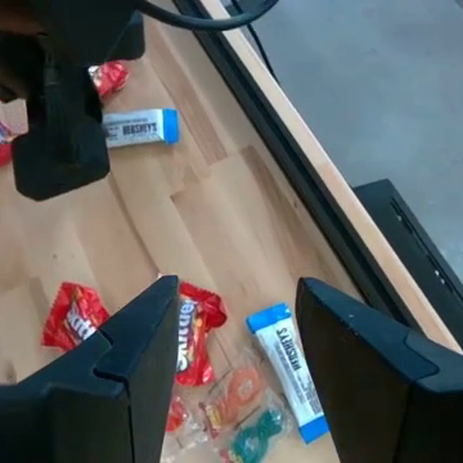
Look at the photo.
1. Is the blue-tipped bar at pixel (288, 360) within a radius of 10cm around the gripper fingertips?
A) No
B) Yes
A) No
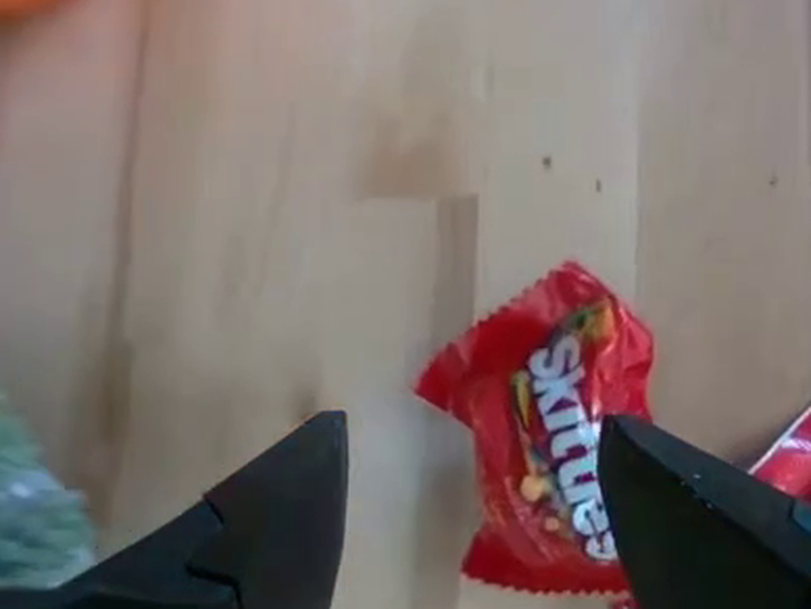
2. Is the red candy packet at pixel (553, 455) within a radius of 3.2cm around the gripper fingertips?
A) No
B) Yes
A) No
